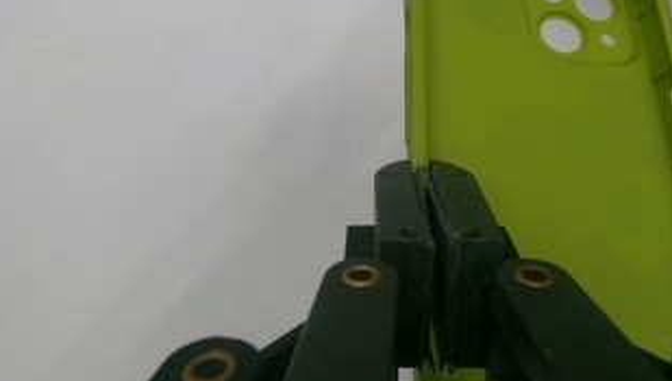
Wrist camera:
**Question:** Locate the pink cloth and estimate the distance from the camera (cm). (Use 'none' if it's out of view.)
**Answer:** none

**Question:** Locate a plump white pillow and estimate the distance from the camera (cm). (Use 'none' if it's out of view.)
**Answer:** none

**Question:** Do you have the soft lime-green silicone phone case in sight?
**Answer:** Yes.

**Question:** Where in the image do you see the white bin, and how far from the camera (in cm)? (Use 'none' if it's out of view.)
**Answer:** none

